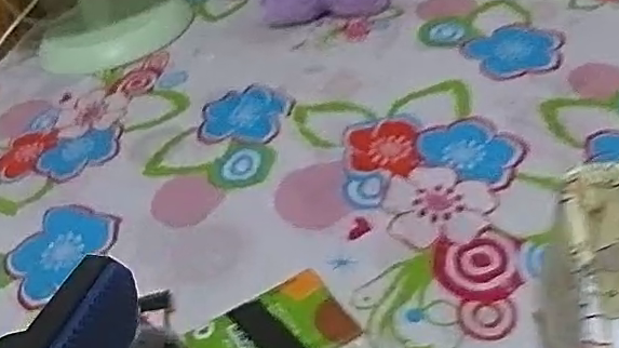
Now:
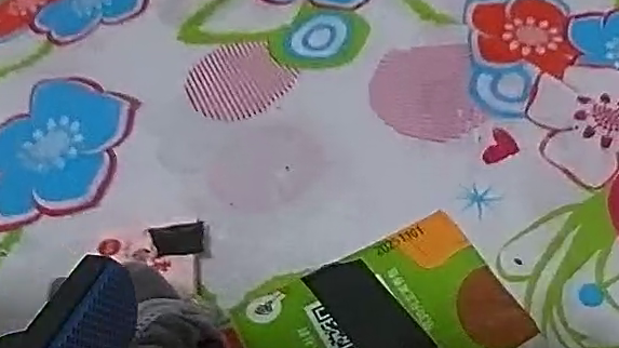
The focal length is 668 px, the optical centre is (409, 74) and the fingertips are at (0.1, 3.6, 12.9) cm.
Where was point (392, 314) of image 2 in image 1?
[276, 326]
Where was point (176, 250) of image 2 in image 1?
[152, 307]
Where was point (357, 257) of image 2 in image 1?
[257, 298]
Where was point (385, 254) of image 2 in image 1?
[273, 295]
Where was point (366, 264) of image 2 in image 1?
[262, 301]
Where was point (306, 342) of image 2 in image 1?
[227, 345]
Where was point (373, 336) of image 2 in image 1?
[266, 339]
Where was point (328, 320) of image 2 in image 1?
[241, 333]
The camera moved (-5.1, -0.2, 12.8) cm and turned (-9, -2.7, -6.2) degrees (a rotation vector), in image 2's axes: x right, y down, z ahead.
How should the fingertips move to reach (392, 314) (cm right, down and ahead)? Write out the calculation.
In image 1: (276, 326)
Lens distortion: too large to triangulate
Depth: about 16.9 cm
Right of the camera: about -0.4 cm
Down from the camera: about 6.3 cm
From the fingertips = (right, down, depth) - fingertips = (-0.4, 6.3, 16.9) - (0.1, 3.6, 12.9) = (-0.5, 2.7, 4.0) cm
Would closing now pinch that exact spot? no
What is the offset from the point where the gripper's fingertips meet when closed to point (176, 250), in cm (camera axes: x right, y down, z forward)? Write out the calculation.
In image 1: (152, 307)
Lens distortion: too large to triangulate
Depth: about 21.0 cm
Right of the camera: about -7.9 cm
Down from the camera: about 5.9 cm
From the fingertips = (right, down, depth) - fingertips = (-7.9, 5.9, 21.0) - (0.1, 3.6, 12.9) = (-8.0, 2.3, 8.1) cm
Would closing now pinch that exact spot? no
